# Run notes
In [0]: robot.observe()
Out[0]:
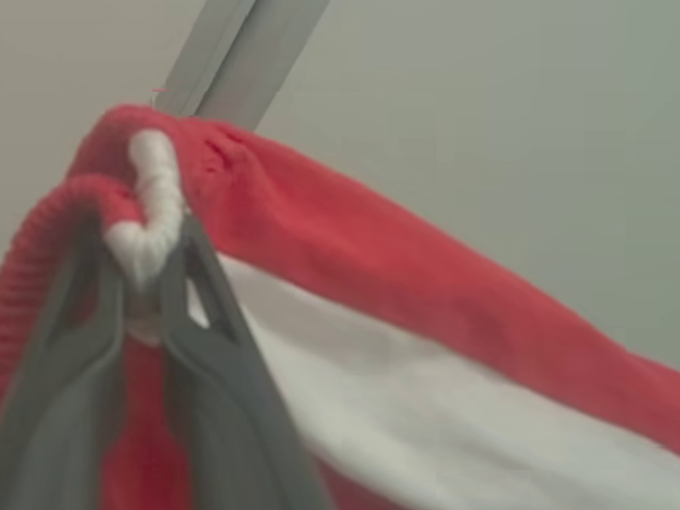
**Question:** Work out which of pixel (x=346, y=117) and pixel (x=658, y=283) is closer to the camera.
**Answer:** pixel (x=346, y=117)

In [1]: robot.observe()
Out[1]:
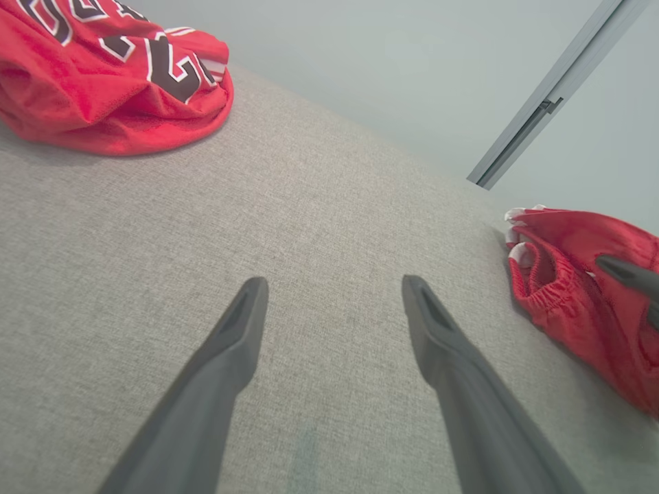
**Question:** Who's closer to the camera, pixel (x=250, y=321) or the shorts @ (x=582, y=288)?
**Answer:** pixel (x=250, y=321)

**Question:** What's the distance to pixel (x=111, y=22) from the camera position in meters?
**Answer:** 0.215 m

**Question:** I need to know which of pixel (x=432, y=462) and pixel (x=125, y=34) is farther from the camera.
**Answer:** pixel (x=125, y=34)

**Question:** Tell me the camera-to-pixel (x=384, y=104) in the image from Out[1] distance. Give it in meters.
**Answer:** 0.689 m

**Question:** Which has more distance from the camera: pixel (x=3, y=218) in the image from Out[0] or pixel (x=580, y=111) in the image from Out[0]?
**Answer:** pixel (x=580, y=111) in the image from Out[0]

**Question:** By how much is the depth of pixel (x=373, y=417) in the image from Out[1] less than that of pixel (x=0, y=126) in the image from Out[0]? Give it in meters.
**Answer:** 0.163 m

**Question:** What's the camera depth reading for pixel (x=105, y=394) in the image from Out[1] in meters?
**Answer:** 0.133 m

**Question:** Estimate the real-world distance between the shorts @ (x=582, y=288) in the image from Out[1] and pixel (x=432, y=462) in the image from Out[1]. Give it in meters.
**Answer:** 0.172 m

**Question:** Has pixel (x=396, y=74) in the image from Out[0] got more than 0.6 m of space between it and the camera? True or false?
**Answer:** false

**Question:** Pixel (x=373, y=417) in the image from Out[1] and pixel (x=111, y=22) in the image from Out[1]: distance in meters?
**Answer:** 0.285 m

